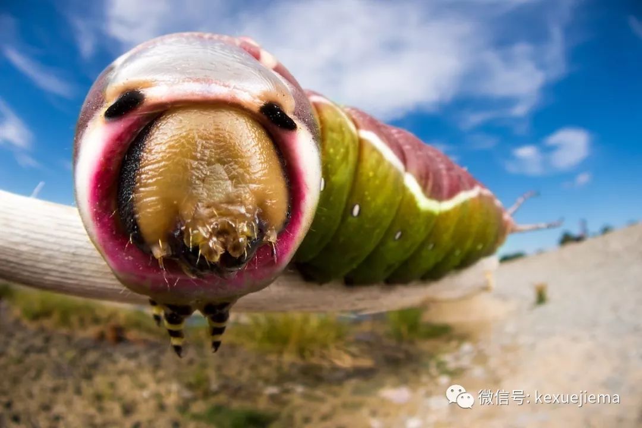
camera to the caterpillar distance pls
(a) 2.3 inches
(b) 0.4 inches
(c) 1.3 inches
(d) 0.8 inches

c

